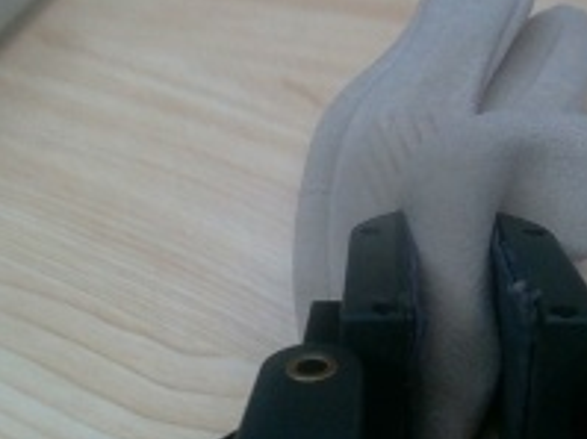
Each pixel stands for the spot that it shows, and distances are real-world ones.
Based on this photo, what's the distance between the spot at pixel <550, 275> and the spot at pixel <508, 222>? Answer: 1.8 cm
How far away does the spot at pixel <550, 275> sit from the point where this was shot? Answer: 7.9 cm
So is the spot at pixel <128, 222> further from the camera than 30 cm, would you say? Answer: no
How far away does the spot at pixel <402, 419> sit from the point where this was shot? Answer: 7.2 cm
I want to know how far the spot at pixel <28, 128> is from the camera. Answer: 24.8 cm
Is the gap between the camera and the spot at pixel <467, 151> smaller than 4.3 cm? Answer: no
